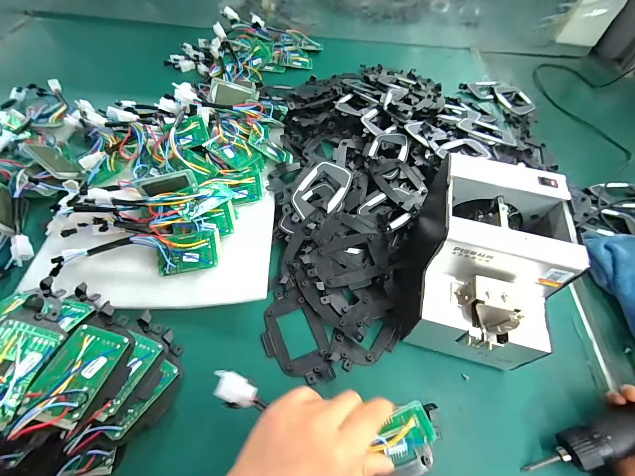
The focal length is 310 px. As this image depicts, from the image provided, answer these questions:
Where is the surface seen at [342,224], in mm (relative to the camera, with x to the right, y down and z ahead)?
(34, -19, 431)

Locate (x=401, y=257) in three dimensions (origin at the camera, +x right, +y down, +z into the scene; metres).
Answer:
(0.118, 0.027, 0.442)

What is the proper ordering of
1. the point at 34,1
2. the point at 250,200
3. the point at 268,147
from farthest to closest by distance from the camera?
the point at 34,1 > the point at 268,147 > the point at 250,200

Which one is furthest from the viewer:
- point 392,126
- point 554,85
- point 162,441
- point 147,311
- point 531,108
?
point 554,85

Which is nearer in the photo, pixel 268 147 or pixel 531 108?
pixel 268 147

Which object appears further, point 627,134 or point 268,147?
point 627,134

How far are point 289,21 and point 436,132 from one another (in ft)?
1.91

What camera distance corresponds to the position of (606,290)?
42.4cm

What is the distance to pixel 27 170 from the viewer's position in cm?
44.8

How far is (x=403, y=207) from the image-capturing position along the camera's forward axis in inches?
18.06

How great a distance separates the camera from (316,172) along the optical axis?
0.45 m

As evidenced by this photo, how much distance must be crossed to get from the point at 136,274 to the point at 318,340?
0.24 metres

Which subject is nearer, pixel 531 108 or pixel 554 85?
pixel 531 108

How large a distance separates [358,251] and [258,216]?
14.8cm

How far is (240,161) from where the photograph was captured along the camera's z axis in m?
0.48

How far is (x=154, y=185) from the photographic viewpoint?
43.6 cm

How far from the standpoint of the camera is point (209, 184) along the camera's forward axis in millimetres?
463

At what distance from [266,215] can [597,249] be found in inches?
18.16

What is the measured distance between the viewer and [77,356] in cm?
29.3

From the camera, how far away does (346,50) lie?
836mm

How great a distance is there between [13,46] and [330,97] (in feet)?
2.73

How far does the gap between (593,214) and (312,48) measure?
0.69 metres

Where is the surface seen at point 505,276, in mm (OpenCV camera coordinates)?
(191, 39, 319)
